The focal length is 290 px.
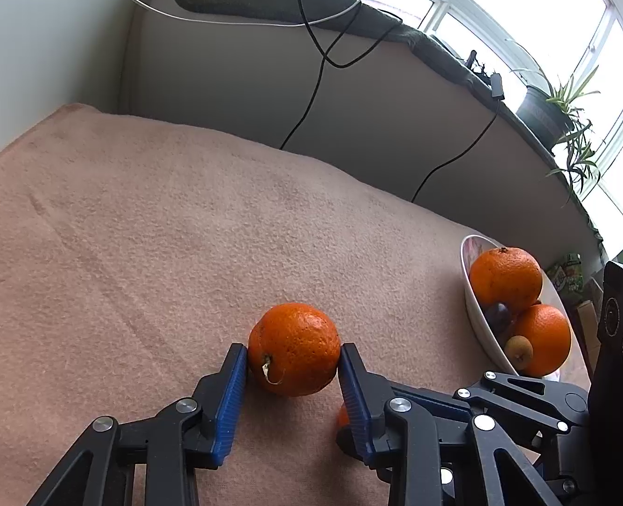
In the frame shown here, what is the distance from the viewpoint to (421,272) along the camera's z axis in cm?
22.7

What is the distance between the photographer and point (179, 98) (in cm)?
32.8

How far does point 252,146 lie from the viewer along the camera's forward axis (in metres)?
0.248

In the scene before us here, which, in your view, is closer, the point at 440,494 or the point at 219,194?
the point at 440,494

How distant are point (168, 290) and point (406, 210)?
0.813 feet

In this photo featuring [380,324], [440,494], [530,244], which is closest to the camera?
[440,494]

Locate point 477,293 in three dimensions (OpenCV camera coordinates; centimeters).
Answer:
(13.8, 3.0, 20.8)

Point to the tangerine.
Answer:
(342, 418)

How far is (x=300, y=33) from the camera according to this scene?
28.3 centimetres

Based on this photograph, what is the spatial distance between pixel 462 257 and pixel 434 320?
2.31 inches

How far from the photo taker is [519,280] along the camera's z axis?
0.183 m

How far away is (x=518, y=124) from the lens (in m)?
0.379

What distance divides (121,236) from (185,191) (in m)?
0.057

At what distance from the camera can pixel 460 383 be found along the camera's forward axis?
0.550 feet

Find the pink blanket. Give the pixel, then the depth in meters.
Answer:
(159, 247), 0.140 meters

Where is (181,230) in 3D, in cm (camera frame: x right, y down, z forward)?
(-7.5, -1.4, 15.4)

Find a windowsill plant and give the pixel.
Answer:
[565,107]

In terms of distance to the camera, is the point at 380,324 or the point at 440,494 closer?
the point at 440,494

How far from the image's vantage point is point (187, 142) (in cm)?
21.4

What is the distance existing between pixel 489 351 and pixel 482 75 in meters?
0.504
